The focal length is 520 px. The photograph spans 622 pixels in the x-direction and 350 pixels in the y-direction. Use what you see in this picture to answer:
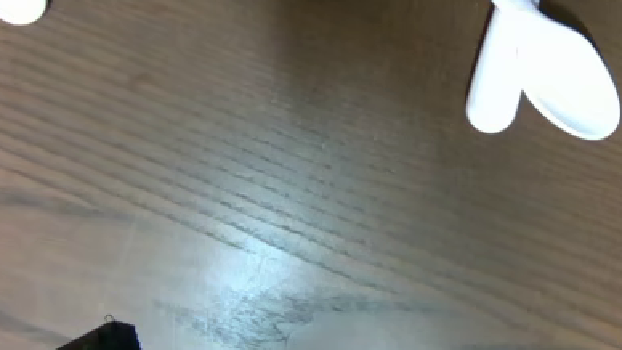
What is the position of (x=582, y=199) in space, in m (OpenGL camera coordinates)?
(0.124, -0.011, -0.224)

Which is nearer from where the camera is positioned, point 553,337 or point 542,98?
point 542,98

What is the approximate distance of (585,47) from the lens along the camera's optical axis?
0.198m

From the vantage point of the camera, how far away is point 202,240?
0.780ft

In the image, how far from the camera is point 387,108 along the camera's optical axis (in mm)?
222

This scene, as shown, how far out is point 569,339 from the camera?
0.780ft

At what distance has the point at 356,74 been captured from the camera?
0.220 meters

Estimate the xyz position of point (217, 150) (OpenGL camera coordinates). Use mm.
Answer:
(-39, 11, -229)

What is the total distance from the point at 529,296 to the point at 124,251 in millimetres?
186

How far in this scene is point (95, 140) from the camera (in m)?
0.232

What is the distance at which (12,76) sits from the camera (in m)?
0.228

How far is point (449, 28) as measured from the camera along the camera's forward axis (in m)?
0.213

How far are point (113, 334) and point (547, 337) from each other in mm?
213

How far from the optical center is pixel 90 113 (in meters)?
0.229

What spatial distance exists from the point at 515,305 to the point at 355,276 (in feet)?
0.254

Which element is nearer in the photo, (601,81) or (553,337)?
(601,81)

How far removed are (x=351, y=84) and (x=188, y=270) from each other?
11.0 cm

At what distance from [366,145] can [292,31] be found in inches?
2.23

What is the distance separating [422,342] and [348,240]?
0.203 feet

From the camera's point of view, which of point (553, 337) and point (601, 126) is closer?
point (601, 126)

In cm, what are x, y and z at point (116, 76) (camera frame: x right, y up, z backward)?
(-8.0, 4.1, -22.6)
